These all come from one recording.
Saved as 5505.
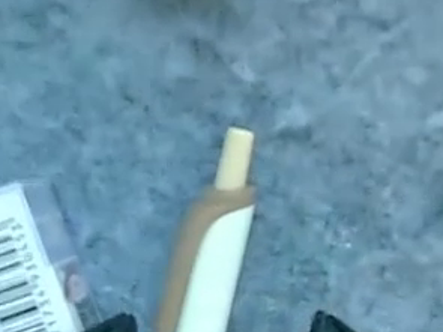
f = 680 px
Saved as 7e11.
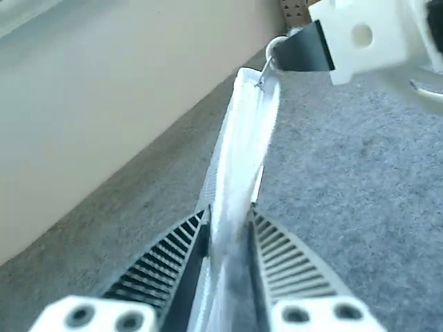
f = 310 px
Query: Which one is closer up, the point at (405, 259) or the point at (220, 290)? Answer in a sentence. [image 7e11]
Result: The nearer one is the point at (220, 290).
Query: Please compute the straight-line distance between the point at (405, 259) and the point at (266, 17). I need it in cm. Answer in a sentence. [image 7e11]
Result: My estimate is 53.5 centimeters.
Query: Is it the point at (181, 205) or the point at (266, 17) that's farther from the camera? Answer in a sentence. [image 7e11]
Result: The point at (266, 17) sits farther back.
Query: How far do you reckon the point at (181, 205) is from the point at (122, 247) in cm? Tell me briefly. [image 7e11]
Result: 8.6 centimeters
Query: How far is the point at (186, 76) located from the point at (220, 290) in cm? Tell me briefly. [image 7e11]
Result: ~48.7 centimeters
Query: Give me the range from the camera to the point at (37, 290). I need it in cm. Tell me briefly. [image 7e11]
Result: Estimated at 38.5 centimeters.
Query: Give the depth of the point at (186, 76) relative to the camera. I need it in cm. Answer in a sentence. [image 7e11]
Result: The point at (186, 76) sits about 55.9 centimeters away.
